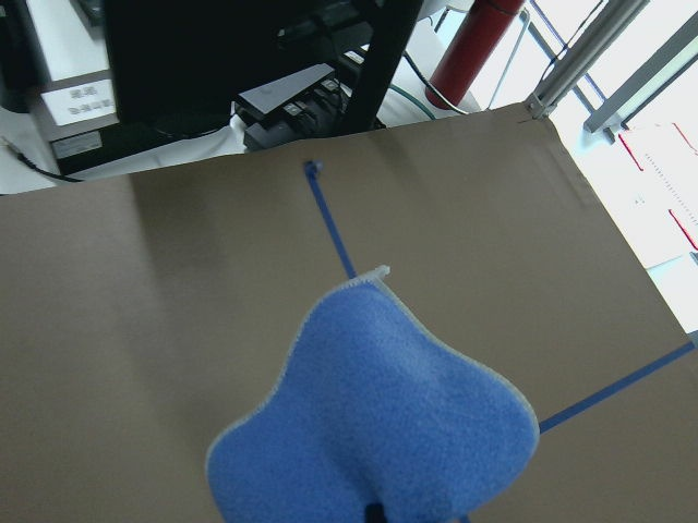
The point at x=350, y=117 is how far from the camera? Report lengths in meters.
The depth is 0.630 m.

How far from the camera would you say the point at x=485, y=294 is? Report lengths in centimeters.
The depth is 58.3 cm.

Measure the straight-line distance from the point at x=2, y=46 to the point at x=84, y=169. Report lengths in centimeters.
Somewhere around 14.9 cm.

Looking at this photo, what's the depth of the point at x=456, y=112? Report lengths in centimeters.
About 81.0 cm from the camera.

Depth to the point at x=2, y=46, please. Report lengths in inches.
Around 20.9 in.

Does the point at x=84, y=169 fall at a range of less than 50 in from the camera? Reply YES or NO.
YES

